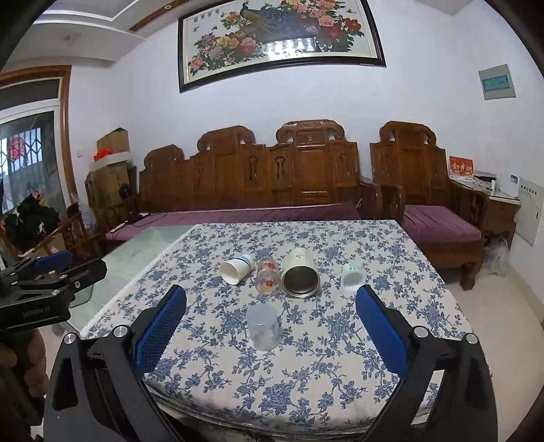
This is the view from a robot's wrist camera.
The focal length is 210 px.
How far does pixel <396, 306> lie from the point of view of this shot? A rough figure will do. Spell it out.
four hundred one millimetres

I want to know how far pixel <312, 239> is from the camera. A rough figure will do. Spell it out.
seven hundred seventy-six millimetres

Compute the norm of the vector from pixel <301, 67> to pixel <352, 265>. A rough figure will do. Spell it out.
one thousand five hundred ninety millimetres

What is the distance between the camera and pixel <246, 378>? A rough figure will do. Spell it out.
two hundred ninety-seven millimetres

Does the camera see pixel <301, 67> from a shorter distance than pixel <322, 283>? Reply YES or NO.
NO

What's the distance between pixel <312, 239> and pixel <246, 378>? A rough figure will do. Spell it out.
five hundred sixty-five millimetres

